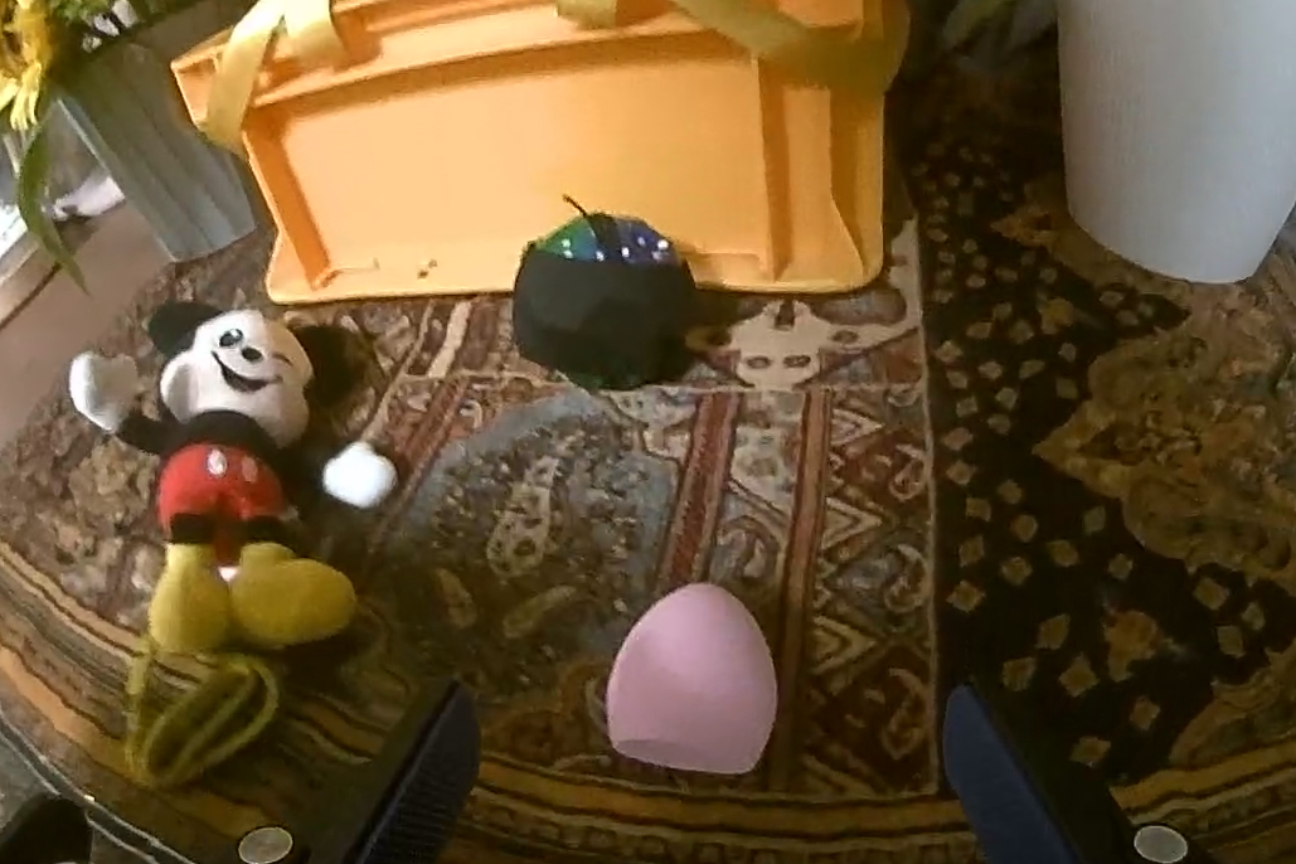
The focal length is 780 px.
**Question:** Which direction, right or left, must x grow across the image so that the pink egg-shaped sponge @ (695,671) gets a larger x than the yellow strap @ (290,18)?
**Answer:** right

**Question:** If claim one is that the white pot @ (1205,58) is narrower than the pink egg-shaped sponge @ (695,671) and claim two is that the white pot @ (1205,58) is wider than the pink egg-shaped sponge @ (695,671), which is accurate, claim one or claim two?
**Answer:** claim two

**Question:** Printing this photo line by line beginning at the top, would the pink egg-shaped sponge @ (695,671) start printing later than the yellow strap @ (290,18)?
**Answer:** yes

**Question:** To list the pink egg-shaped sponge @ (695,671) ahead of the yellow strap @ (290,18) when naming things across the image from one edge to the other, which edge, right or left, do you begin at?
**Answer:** right

